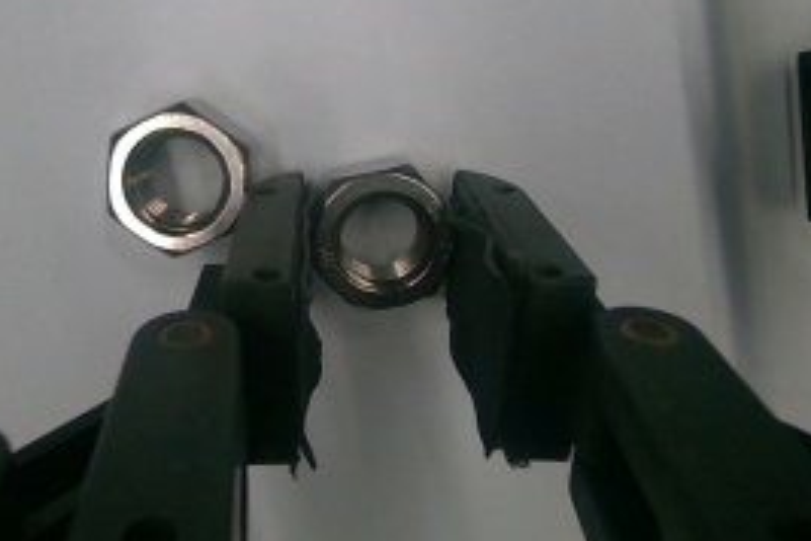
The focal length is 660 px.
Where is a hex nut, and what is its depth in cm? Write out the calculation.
Pixel: (171, 226)
Endpoints: (110, 213), (246, 145)
Span in the image = sqrt((246 - 110)^2 + (213 - 145)^2) = 152 px
True span ≈ 2.2 cm
Distance = focal length * true span / span in the image = 660 * 2.2 / 152 = 9.6 cm
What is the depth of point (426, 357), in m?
0.112
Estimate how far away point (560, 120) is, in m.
0.106
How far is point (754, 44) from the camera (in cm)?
10.4
